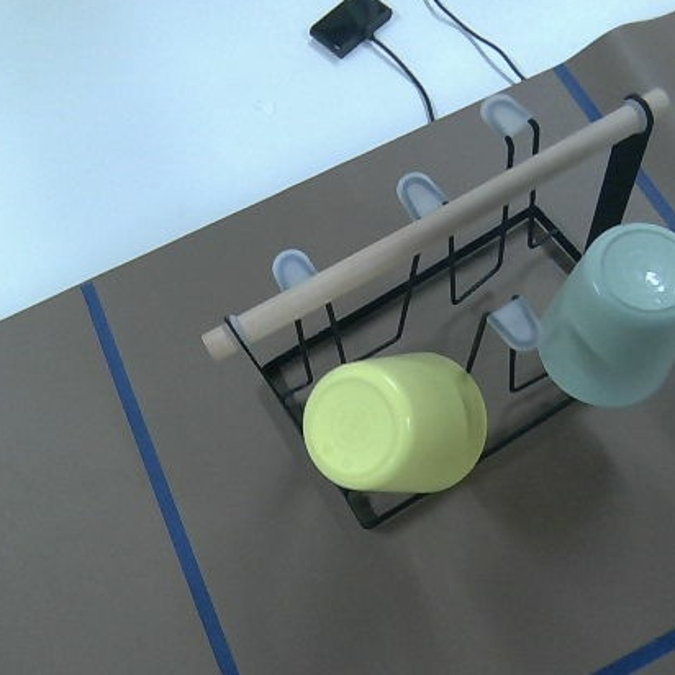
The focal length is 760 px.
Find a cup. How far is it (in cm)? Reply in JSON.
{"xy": [390, 423], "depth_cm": 34.2}
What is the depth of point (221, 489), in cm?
50.4
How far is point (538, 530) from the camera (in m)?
0.48
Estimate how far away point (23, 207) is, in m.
0.72
